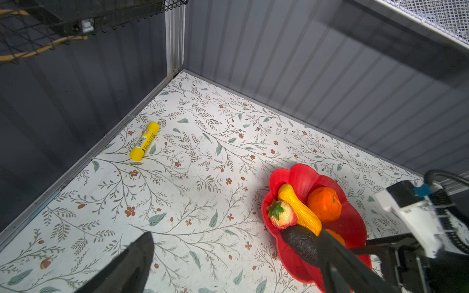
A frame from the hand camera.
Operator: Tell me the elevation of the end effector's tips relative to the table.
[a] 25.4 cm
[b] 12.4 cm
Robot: a
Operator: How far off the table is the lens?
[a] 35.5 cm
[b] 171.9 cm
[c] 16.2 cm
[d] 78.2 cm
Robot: a
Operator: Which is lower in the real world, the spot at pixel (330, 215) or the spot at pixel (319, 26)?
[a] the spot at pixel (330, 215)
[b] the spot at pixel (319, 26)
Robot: a
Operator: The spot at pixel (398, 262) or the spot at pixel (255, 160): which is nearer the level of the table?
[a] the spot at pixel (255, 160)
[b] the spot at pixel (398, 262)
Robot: a
